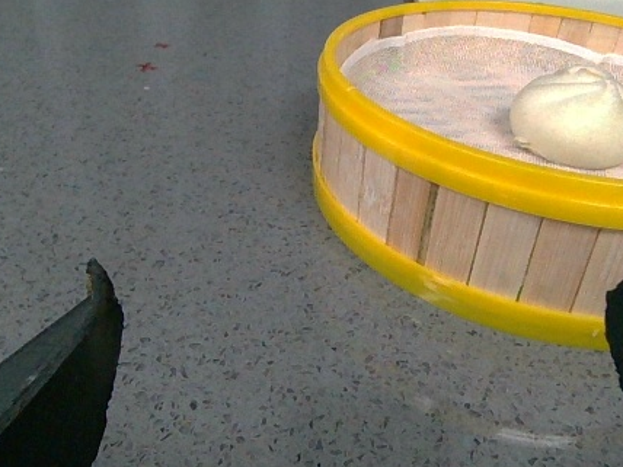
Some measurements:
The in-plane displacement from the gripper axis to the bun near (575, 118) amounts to 10.8 cm right and 3.0 cm down.
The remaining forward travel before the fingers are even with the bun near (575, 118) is 15.3 cm.
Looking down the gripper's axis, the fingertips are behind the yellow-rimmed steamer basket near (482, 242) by 8.5 cm.
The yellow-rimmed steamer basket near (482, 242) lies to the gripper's right.
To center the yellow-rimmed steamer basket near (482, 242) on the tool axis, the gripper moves 5.2 cm right and 4.7 cm down.
